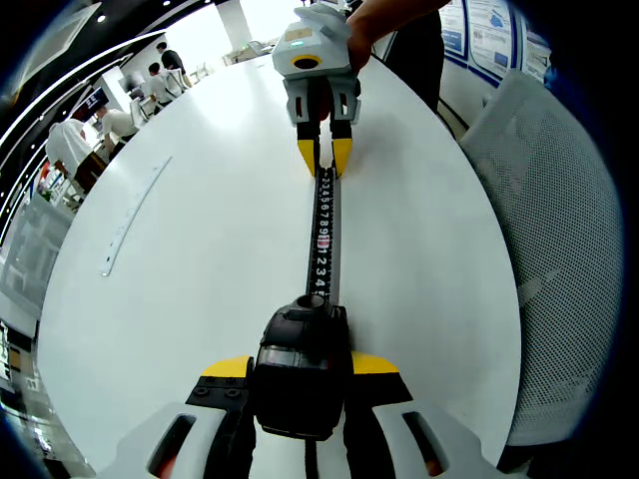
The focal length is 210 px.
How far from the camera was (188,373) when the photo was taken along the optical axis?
0.522 ft

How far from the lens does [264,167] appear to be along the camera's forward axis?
0.271m

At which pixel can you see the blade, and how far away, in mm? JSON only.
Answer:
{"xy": [321, 235], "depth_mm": 198}

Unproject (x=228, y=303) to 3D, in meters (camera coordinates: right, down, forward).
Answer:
(-0.077, 0.049, 0.187)

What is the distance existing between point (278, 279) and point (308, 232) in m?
0.055

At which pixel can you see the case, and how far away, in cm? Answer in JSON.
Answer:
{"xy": [303, 374], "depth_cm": 7.5}

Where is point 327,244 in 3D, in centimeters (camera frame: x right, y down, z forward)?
(1.7, -0.6, 19.2)

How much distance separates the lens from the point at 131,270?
24.2 centimetres

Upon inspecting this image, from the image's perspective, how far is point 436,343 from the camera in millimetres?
135

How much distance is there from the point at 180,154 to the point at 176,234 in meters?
0.267

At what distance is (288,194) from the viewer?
23.6 cm

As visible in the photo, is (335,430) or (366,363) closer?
(366,363)

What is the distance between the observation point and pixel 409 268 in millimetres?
169

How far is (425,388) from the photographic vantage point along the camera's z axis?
12.1cm

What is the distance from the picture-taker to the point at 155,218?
11.16 inches

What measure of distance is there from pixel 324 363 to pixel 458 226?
0.189 meters

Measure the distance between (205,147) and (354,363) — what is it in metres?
0.448

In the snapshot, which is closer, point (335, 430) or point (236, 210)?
point (335, 430)

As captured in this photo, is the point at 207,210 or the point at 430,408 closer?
the point at 430,408
